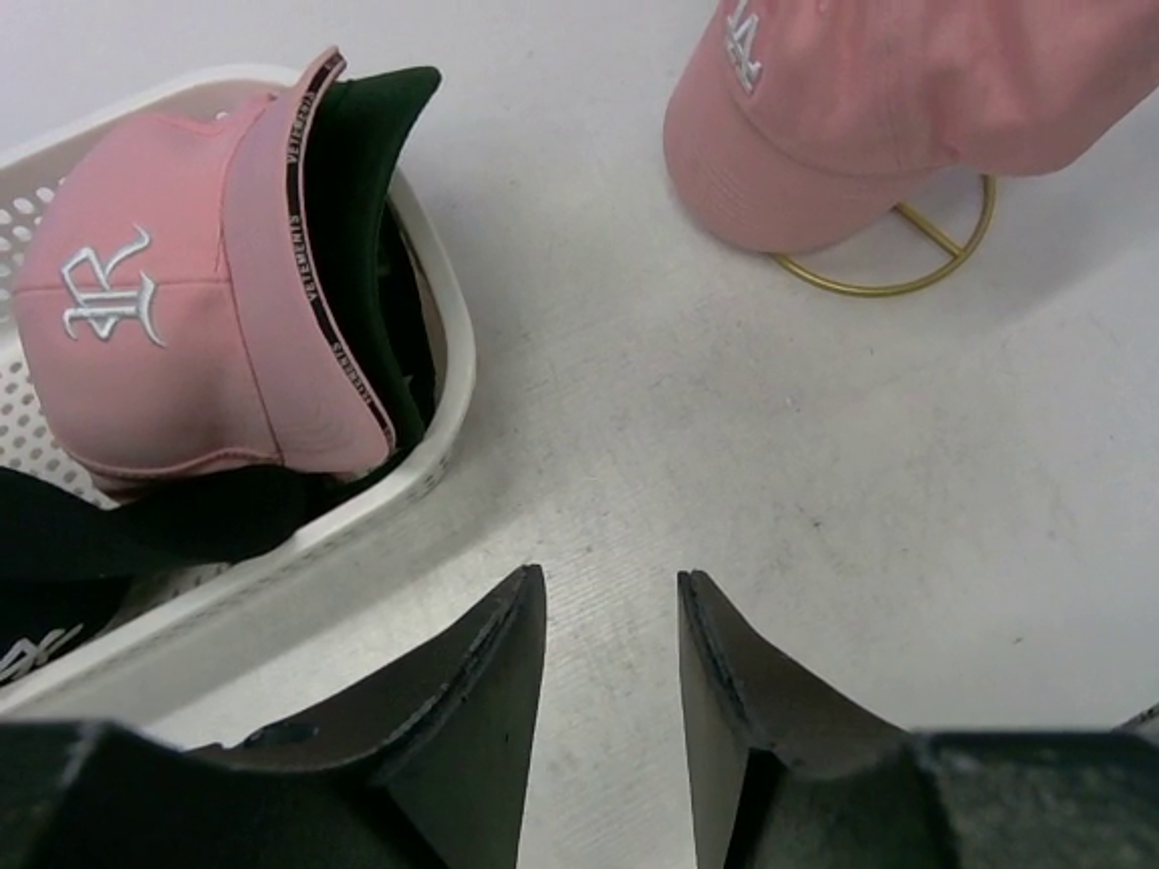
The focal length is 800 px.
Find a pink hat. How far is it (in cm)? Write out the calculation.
Pixel: (186, 347)
Endpoints: (170, 116), (218, 467)
Span in pixels = sqrt((218 - 170)^2 + (467 - 116)^2) = 354 px
Real span ≈ 14.8 cm
Distance = focal length * real span / span in pixels = 800 * 14.8 / 354 = 33.4 cm
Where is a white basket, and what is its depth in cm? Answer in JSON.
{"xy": [172, 603], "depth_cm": 31.4}
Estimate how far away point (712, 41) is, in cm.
33.6
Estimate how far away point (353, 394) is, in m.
0.267
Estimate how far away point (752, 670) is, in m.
0.095
